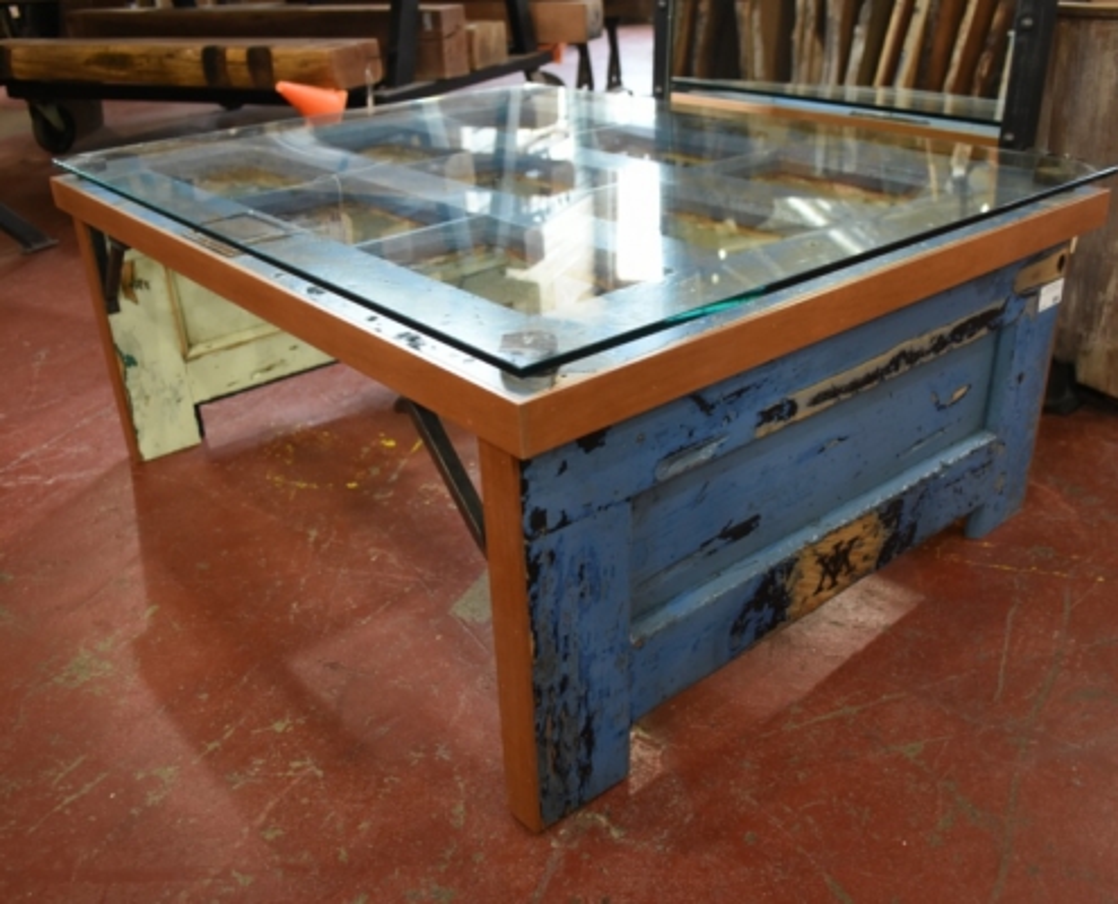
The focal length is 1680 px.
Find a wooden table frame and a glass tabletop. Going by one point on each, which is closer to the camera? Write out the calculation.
Wooden table frame: at (669, 439), depth ~ 224.8 cm
Glass tabletop: at (565, 211), depth ~ 262.6 cm
Compare the depths: 224.8 < 262.6
Answer: wooden table frame
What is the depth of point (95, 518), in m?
3.254
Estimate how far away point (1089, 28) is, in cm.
319.2
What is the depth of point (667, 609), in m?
2.437
